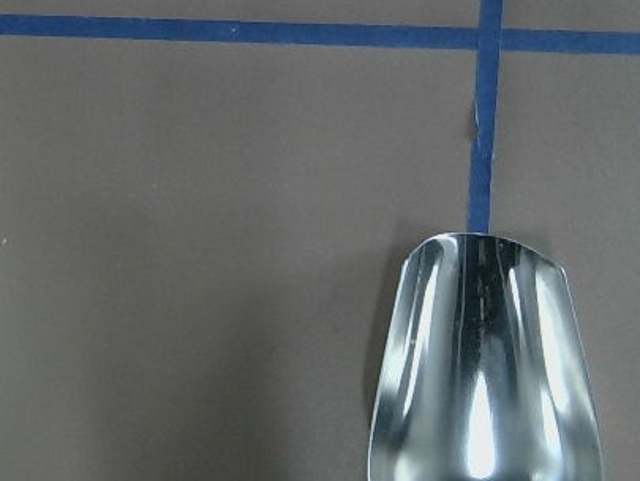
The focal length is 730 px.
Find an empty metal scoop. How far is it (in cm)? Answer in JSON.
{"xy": [485, 413], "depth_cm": 31.7}
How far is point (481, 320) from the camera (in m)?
0.321
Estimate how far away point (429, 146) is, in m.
0.338
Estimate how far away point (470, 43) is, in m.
0.336
